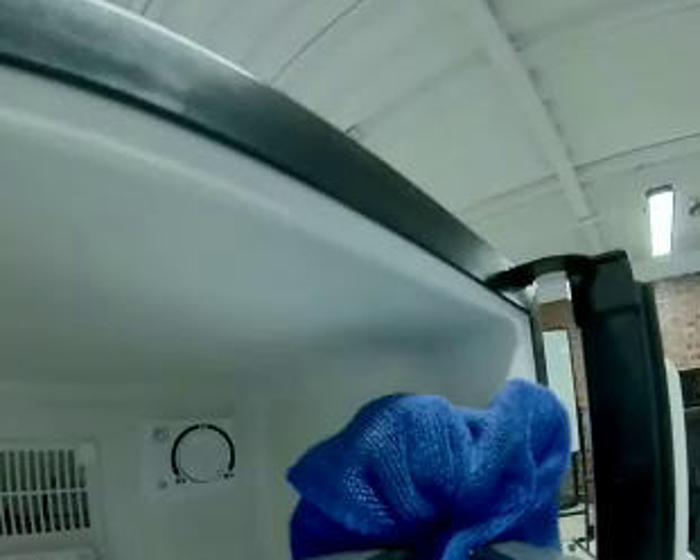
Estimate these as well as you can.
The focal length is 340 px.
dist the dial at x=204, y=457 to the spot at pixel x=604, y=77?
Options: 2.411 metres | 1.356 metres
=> 2.411 metres
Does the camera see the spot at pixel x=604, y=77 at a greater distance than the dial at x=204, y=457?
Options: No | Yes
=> Yes
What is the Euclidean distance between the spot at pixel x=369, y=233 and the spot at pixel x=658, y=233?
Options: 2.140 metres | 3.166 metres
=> 3.166 metres
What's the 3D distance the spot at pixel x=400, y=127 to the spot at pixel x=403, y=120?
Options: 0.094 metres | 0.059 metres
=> 0.059 metres
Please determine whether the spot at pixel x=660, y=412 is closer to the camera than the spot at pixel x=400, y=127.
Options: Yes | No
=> Yes
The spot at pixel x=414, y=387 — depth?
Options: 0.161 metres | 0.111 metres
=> 0.161 metres
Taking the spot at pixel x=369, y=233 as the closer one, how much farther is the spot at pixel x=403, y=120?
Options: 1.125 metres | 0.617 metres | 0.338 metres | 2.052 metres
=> 2.052 metres
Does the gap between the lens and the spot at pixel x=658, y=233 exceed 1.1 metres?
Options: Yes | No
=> Yes
